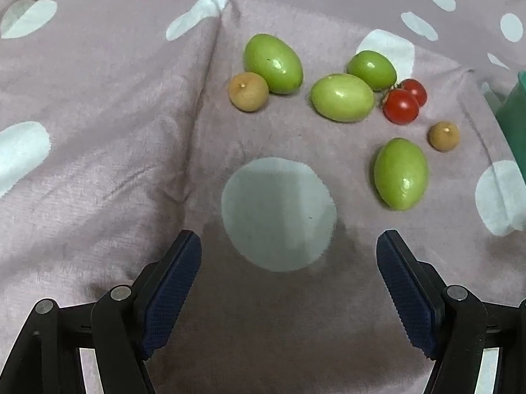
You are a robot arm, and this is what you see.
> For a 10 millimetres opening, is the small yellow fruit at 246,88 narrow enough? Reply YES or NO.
NO
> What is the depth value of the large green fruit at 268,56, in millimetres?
192 millimetres
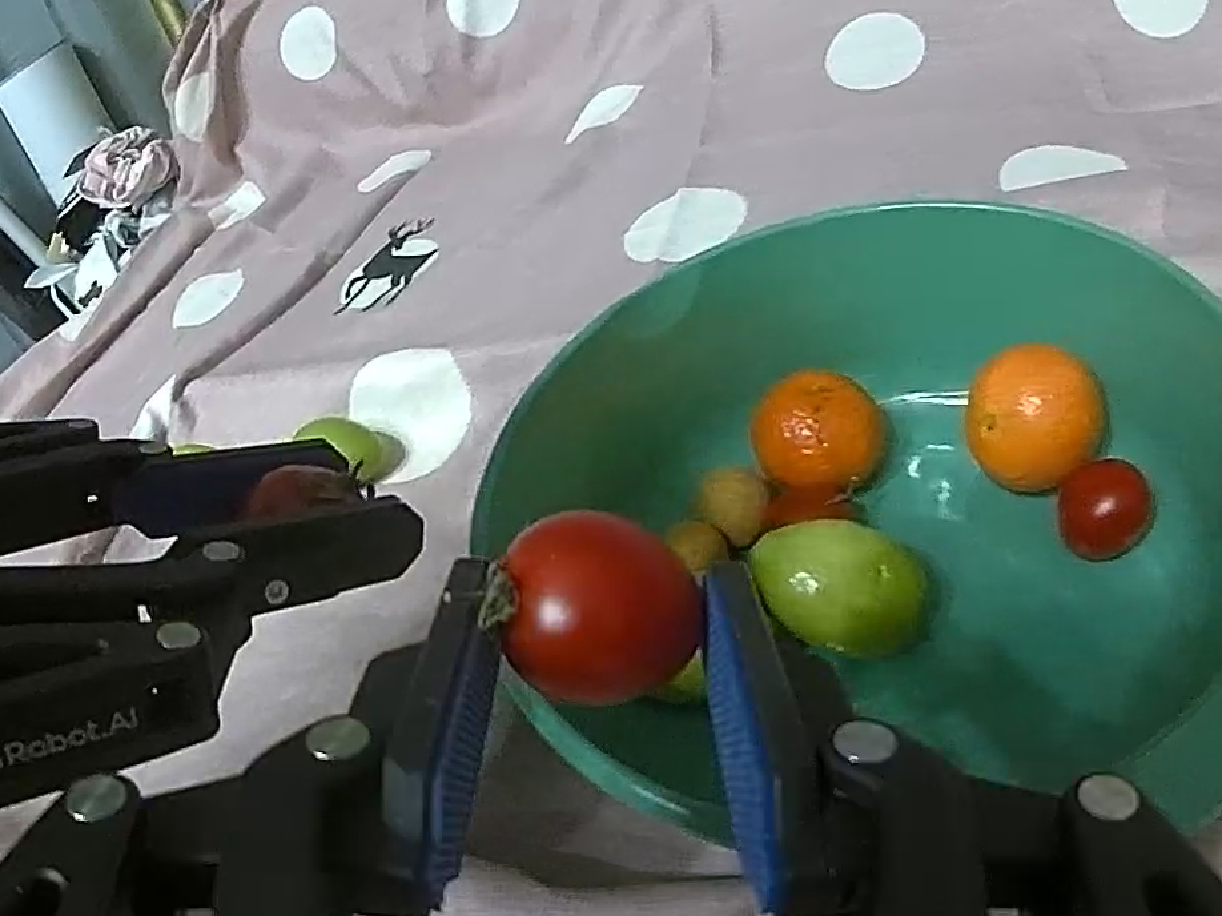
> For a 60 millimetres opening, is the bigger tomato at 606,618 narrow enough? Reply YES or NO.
YES
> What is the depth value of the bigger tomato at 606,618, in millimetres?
104 millimetres
